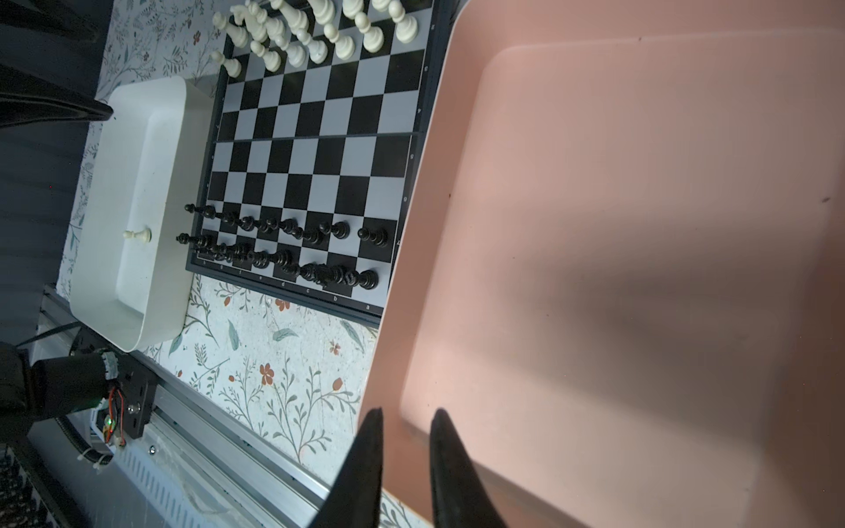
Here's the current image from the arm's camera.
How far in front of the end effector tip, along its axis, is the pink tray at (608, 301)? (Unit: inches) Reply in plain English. In the gripper's forward direction, the gap from the tips to the pink tray at (608, 301) measures 2.7 in.
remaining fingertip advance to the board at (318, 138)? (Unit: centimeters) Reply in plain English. The forward distance from the fingertips along the gripper's axis to the board at (318, 138) is 18.9 cm.
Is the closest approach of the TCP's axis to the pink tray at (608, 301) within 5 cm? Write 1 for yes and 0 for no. 0
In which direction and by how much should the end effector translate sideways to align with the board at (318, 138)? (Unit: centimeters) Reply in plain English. The lateral shift required before the jaws line up with the board at (318, 138) is 6.8 cm left.
